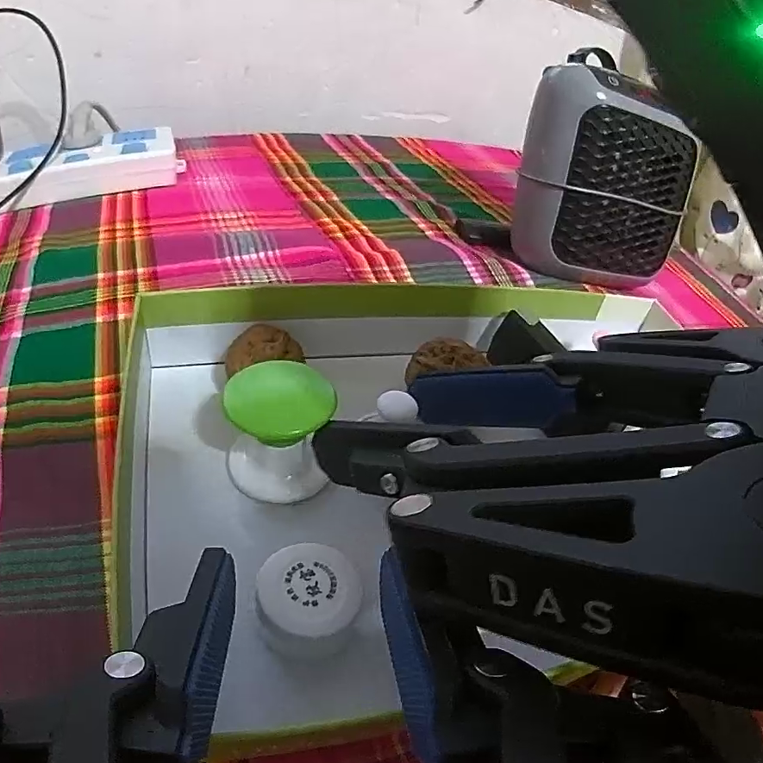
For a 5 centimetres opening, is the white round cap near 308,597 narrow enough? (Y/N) Y.
